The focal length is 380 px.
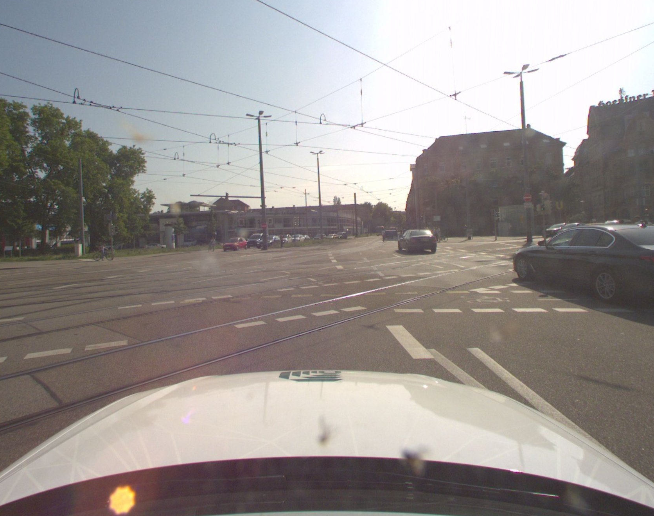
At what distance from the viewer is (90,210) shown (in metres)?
50.7

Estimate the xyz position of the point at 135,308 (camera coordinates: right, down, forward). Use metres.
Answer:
(-4.20, 1.08, 8.15)

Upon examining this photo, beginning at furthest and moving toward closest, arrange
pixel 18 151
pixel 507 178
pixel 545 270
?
pixel 507 178
pixel 18 151
pixel 545 270

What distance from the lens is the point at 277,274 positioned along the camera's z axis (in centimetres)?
1413

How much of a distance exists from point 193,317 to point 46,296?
6706 millimetres

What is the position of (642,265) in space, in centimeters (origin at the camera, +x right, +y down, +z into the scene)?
(520, 9, 664)

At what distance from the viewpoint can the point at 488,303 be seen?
7.55 meters

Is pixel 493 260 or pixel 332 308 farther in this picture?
pixel 493 260

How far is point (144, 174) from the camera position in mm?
60467

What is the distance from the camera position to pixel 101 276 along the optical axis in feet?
54.0

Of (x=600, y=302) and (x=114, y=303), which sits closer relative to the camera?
(x=600, y=302)

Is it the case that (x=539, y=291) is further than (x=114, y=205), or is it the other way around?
(x=114, y=205)

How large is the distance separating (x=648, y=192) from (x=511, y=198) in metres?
23.2

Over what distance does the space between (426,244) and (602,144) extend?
267 ft

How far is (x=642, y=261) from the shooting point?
21.9ft

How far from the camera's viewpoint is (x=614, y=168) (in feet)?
243

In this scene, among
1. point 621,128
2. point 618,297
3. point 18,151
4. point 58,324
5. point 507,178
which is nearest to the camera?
point 58,324

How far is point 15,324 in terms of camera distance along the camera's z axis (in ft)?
23.1

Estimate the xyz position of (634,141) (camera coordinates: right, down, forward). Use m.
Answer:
(55.41, -21.00, 70.85)

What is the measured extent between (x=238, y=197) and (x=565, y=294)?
3391 centimetres

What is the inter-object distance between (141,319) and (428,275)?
8187 millimetres

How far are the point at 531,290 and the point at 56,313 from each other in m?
10.4

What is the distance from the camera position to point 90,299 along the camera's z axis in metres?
9.91
